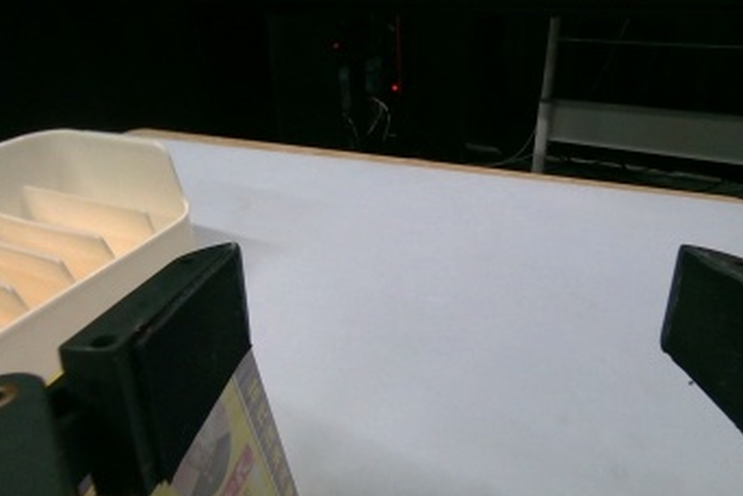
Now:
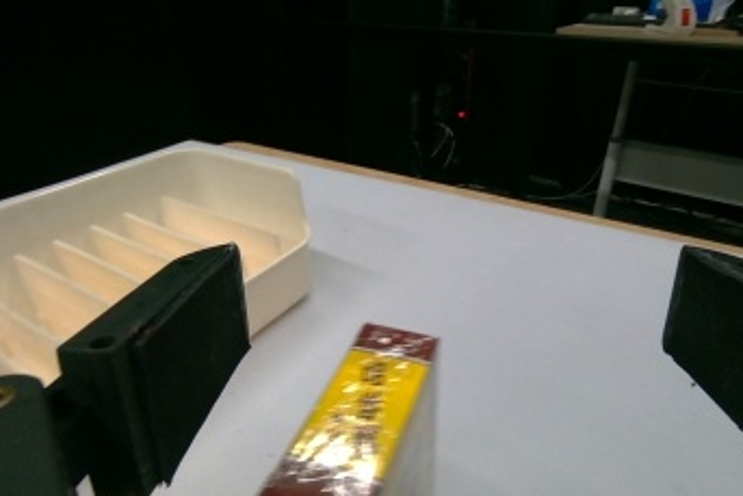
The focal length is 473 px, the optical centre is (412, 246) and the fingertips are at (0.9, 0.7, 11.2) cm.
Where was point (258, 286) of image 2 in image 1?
[126, 269]
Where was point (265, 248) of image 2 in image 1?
[136, 228]
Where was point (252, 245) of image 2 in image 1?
[122, 227]
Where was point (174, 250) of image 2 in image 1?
[36, 241]
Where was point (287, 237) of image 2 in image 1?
[160, 214]
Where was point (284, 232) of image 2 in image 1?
[157, 210]
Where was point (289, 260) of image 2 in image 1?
[163, 239]
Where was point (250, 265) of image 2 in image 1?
[116, 247]
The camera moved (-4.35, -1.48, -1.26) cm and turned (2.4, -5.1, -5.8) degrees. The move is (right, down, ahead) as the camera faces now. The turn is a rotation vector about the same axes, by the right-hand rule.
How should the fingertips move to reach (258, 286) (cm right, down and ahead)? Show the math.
Match in image 1: (126, 269)
Lens distortion: small
Corrected for the turn = (126, 269) rotated by (-2.4, 5.1, 5.8) degrees = (178, 262)
Parallax in x = 178 - 258 = -80 px
Pixels from centre = 178 - 412 = -234 px
Depth = (focal length · move right - pixels from centre · move ahead) / parallax = (473 · (-4.35) - (-234) · (-1.26)) / (-80) = (-2057.55 - 294.84) / (-80) = -2352.39 / (-80) = 29.4 cm
Right of the camera = (x - centre x) · depth / focal length = (258 - 412) · 29.4 / 473 = -9.6 cm
Down from the camera = (y - centre y) · depth / focal length = (286 - 246) · 29.4 / 473 = 2.5 cm
From the fingertips = (right, down, depth) - fingertips = (-9.6, 2.5, 29.4) - (0.9, 0.7, 11.2) = (-10.5, 1.8, 18.2) cm
Would closing now pinch that exact spot? no
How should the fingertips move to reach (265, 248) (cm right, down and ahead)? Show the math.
Match in image 1: (136, 228)
Lens distortion: small
Corrected for the turn = (136, 228) rotated by (-2.4, 5.1, 5.8) degrees = (192, 224)
Parallax in x = 192 - 265 = -73 px
Pixels from centre = 192 - 412 = -220 px
Depth = (focal length · move right - pixels from centre · move ahead) / parallax = (473 · (-4.35) - (-220) · (-1.26)) / (-73) = (-2057.55 - 277.2) / (-73) = -2334.75 / (-73) = 32.0 cm
Right of the camera = (x - centre x) · depth / focal length = (265 - 412) · 32.0 / 473 = -9.9 cm
Down from the camera = (y - centre y) · depth / focal length = (248 - 246) · 32.0 / 473 = 0.1 cm
From the fingertips = (right, down, depth) - fingertips = (-9.9, 0.1, 32.0) - (0.9, 0.7, 11.2) = (-10.8, -0.6, 20.8) cm
Would closing now pinch that exact spot? no
